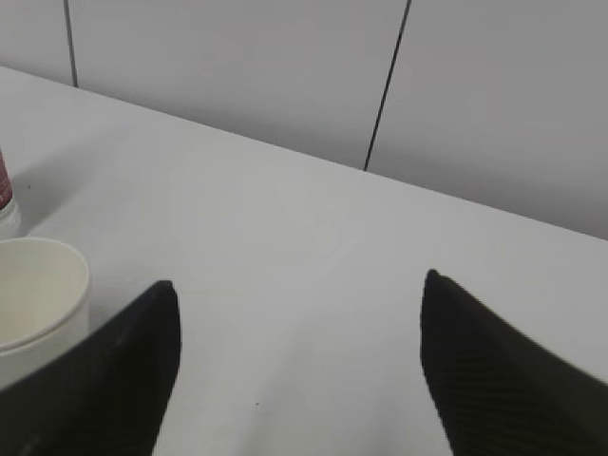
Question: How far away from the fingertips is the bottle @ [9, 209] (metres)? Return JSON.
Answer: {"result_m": 0.328}

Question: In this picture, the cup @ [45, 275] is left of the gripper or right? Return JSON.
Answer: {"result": "left"}

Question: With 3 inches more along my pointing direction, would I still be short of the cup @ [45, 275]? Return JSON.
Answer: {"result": true}

